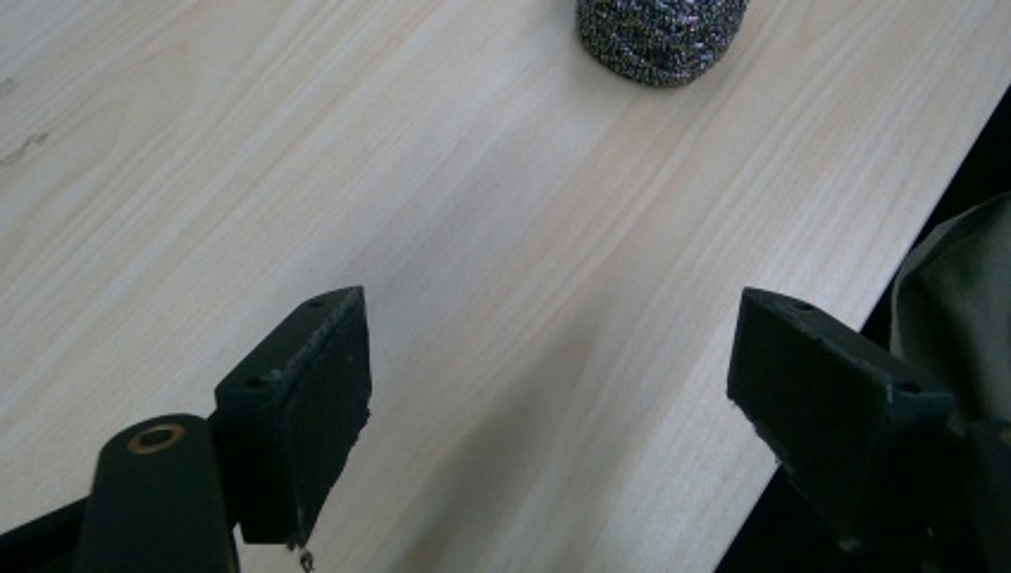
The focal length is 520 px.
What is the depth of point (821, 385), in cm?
7.6
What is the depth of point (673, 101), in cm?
18.7
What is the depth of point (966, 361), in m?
0.26
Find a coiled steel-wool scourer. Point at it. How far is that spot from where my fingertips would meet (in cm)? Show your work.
Where the fingertips would meet: at (549, 321), depth: about 11.4 cm
Coiled steel-wool scourer: at (659, 41), depth: about 16.6 cm
Ahead = object depth - fingertip depth = 16.6 - 11.4 = 5.2 cm
Right of the fingertips: about 4.0 cm
Down from the fingertips: about -8.6 cm
Distance = sqrt(ahead^2 + right^2 + down^2) = sqrt(5.2^2 + 4.0^2 + (-8.6)^2) = 10.8 cm
